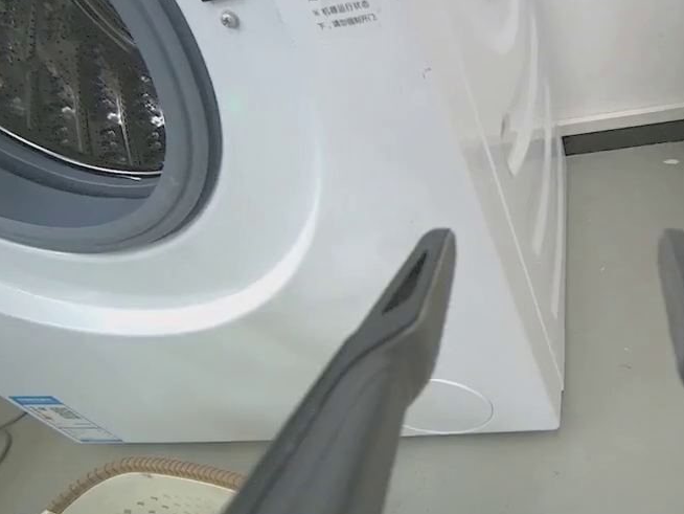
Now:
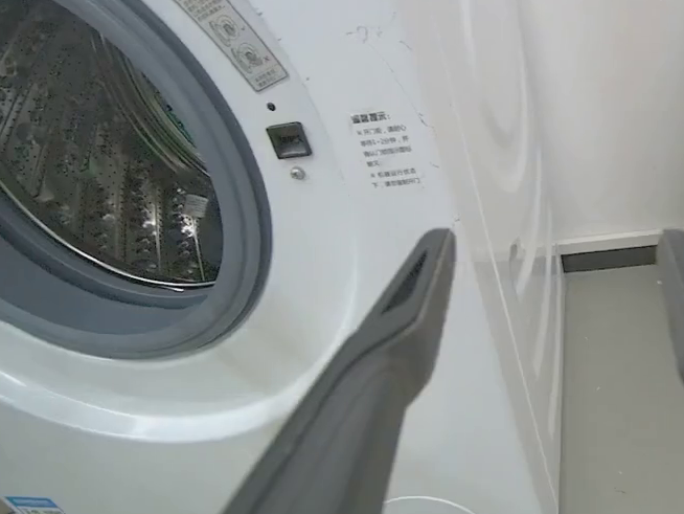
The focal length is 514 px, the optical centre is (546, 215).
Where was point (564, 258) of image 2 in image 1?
[565, 139]
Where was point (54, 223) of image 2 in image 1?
[4, 118]
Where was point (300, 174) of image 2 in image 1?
[233, 20]
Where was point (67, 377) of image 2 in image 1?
[38, 275]
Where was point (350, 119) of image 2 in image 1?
out of view
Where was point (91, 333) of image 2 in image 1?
[49, 227]
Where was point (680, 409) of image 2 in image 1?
out of view
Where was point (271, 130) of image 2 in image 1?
out of view
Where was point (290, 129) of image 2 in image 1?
out of view
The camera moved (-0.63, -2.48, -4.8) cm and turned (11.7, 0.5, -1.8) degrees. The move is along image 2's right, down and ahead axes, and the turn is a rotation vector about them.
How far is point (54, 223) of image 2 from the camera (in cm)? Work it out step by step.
Match in image 1: (4, 118)
Lens distortion: too large to triangulate
Depth ≈ 49.2 cm
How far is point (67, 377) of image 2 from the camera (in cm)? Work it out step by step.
Match in image 1: (38, 275)
Lens distortion: too large to triangulate
Depth ≈ 45.3 cm
